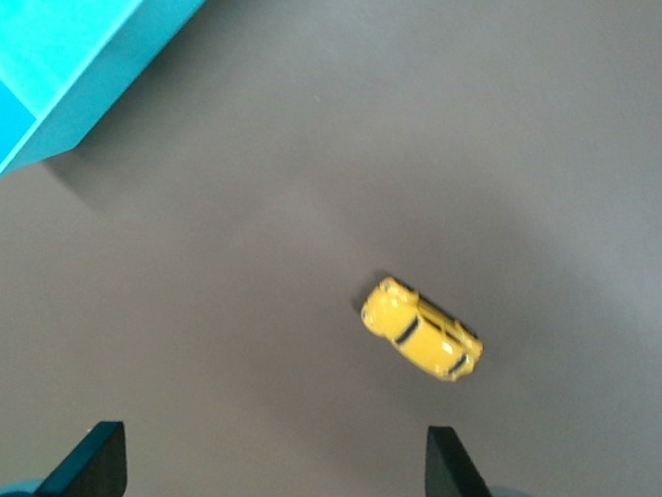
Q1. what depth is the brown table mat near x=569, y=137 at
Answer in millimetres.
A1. approximately 390 millimetres

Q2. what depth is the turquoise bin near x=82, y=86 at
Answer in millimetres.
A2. approximately 337 millimetres

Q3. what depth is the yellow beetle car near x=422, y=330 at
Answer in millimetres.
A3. approximately 419 millimetres

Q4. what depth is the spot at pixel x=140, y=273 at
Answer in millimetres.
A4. approximately 469 millimetres

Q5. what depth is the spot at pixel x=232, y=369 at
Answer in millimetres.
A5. approximately 487 millimetres

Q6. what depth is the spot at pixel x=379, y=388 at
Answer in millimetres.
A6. approximately 474 millimetres

